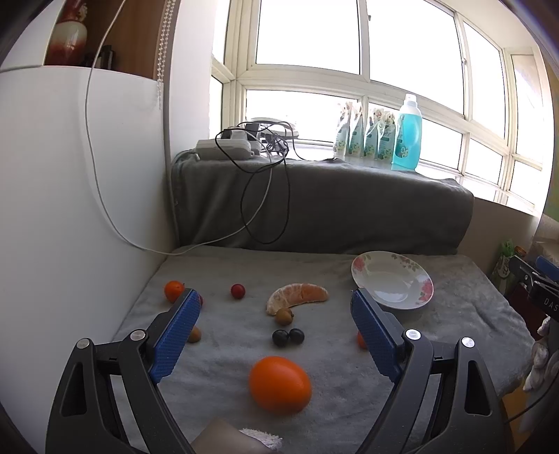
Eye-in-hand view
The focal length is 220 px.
Query: Camera-to-small tangerine seen at column 173, row 290 range? (in m) Round it. Tell me briefly.
Result: About 0.32 m from the camera.
Query: Can you see whether the spot at pixel column 288, row 243 or the red cherry tomato seen at column 237, row 290 is farther from the camera? Tell me briefly.
Result: The spot at pixel column 288, row 243, I'd say.
Query: Compare the depth of the small brown fruit seen at column 284, row 316 and the peeled orange segments seen at column 297, row 297. Which is farther? Tell me briefly.
Result: the peeled orange segments
Query: between the gray towel seen at column 227, row 349 and the spot at pixel column 397, row 266 which is further from camera
Answer in a sentence.
Result: My answer is the spot at pixel column 397, row 266.
Query: What distance is the large orange seen at column 279, row 384 from the camera at? (in m) Round it. Tell me briefly.
Result: About 0.17 m from the camera.
